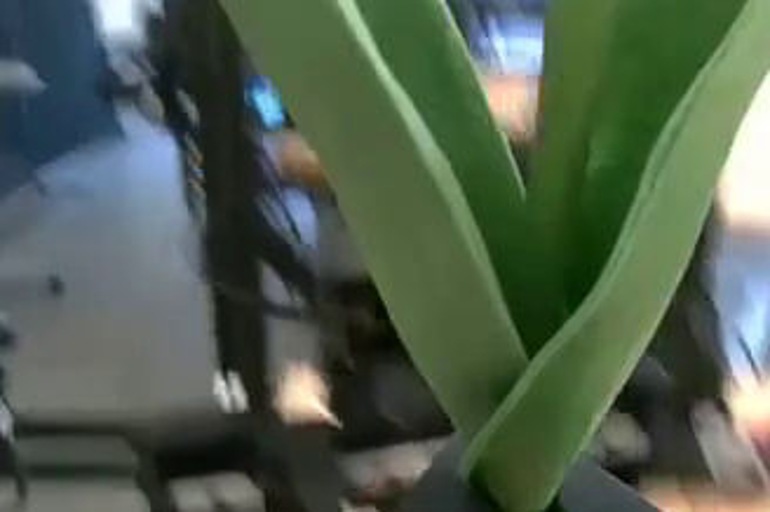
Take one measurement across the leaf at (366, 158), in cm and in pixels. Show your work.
True size ≈ 1.2 cm
Edges: (332, 177), (426, 126)
Apparent size = √((426 − 332)² + (177 − 126)²) = 107 px
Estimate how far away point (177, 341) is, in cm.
246.7
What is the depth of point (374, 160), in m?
0.083
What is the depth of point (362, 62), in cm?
7.9
